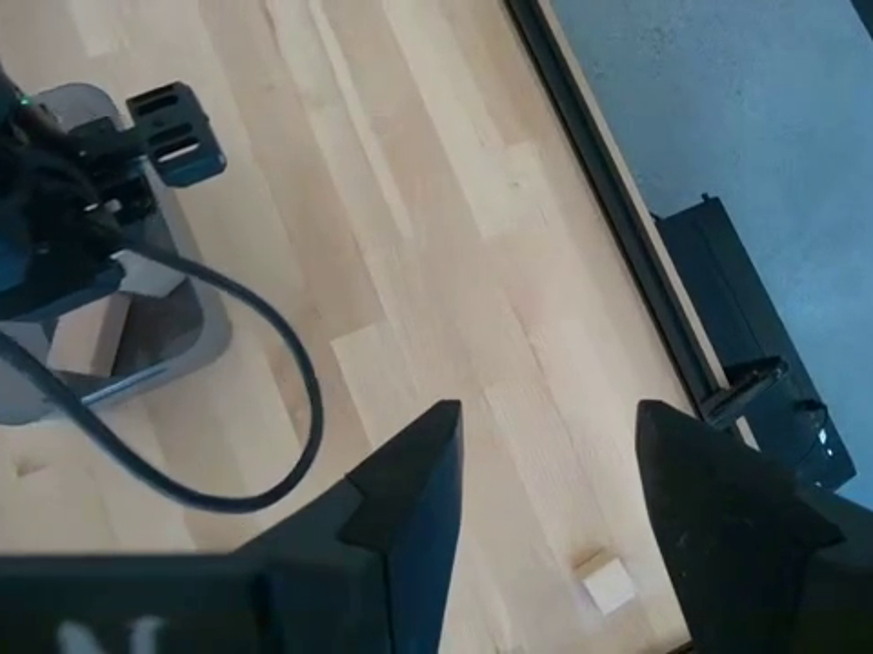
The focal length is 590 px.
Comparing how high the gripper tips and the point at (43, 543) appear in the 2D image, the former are higher.
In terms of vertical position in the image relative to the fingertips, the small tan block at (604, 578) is further down.
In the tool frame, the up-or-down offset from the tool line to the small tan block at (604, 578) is 0.268 metres down.
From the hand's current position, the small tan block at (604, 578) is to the right.
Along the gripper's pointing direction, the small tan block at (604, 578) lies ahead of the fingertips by 0.241 metres.
